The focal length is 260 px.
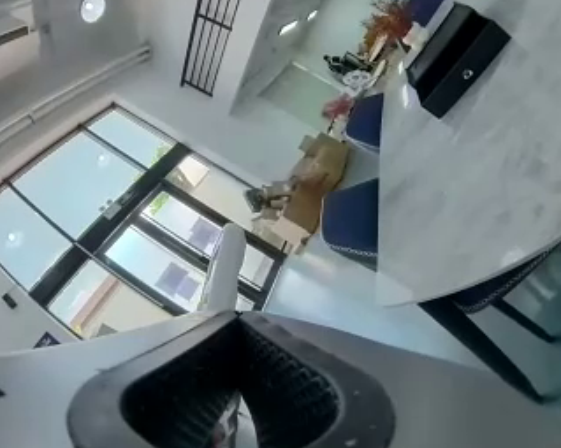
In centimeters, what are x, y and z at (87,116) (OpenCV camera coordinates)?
(-340.3, -183.8, 371.4)

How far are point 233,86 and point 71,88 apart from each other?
3011 mm

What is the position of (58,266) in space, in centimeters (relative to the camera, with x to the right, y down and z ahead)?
(-283.3, 65.1, 279.1)

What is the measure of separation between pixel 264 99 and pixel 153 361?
5999mm

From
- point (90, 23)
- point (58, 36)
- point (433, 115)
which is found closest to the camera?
point (433, 115)

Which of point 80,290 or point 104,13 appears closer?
point 80,290

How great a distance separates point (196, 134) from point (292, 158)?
72.65 inches

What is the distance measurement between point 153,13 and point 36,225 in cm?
427.1

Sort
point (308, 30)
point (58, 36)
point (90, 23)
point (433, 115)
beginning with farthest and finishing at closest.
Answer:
point (308, 30)
point (90, 23)
point (58, 36)
point (433, 115)

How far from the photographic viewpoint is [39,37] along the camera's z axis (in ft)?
8.22

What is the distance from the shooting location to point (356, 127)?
1057 millimetres

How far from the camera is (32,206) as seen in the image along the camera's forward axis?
2.85 meters

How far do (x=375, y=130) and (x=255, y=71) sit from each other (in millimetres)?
4867

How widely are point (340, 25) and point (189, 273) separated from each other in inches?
225.94

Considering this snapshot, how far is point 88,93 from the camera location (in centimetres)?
371.5

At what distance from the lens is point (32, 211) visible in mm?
2845

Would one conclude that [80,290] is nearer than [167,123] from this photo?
Yes

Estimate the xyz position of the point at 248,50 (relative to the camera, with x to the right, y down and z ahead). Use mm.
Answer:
(-489, -3060, 4078)

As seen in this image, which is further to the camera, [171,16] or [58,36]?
[171,16]

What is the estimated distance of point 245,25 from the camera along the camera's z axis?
12.230 feet

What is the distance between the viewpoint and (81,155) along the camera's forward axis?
348.6 cm

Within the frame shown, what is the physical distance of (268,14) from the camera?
11.822 ft

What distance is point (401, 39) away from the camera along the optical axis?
0.89 m
